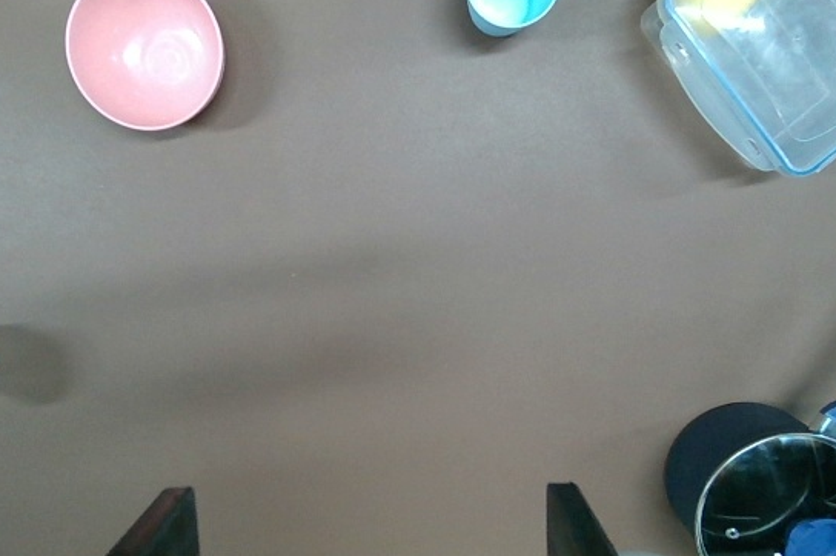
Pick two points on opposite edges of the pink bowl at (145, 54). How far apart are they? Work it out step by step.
Real span ≈ 13.0 cm
Opposite edges: (66, 47), (222, 47)
Span in the image = 222 − 66 = 156 px
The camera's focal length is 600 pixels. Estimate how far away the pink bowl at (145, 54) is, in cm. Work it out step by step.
Distance = focal length × real span ÷ span in the image = 600 × 13.0 ÷ 156 = 50.0 cm
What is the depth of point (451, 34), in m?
0.547
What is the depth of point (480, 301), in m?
0.593
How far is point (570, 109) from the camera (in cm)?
55.7
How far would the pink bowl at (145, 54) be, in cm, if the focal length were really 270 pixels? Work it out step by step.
Distance = focal length × real span ÷ span in the image = 270 × 13.0 ÷ 156 = 22.5 cm
